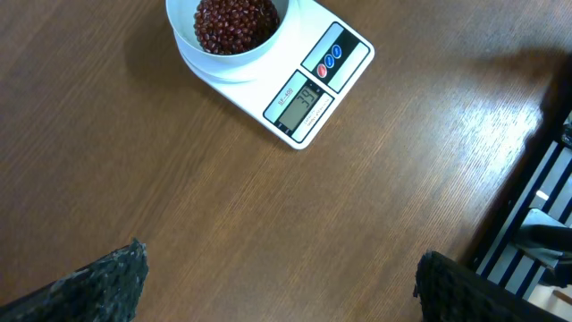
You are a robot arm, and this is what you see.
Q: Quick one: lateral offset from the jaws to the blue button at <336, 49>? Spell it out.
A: right by six centimetres
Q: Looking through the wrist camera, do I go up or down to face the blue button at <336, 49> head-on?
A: up
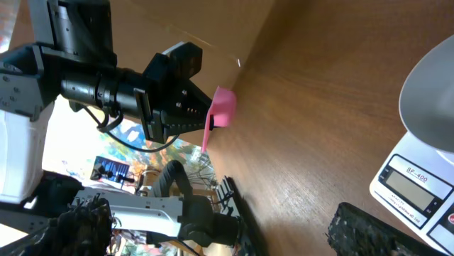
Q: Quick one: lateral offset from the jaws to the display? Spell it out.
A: right by twenty-one centimetres
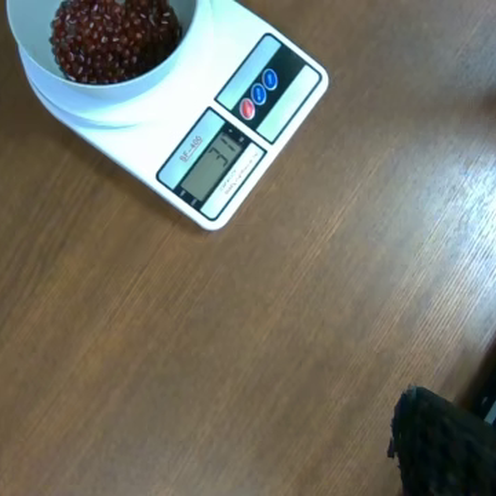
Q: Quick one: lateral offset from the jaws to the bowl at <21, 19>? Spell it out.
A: left by eleven centimetres
